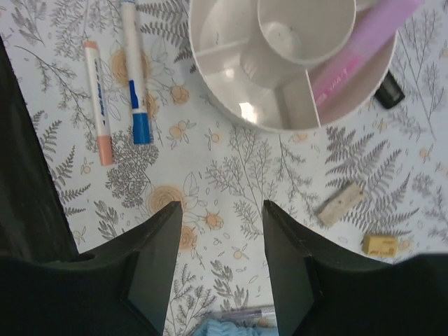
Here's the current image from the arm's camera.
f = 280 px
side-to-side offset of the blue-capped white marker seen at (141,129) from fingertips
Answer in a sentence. Compared with the fingertips, the blue-capped white marker seen at (141,129) sits off to the side by 8.2cm to the left.
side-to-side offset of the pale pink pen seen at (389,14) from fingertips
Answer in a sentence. Compared with the fingertips, the pale pink pen seen at (389,14) sits off to the side by 11.1cm to the right.
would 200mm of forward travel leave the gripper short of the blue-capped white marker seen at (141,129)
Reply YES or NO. NO.
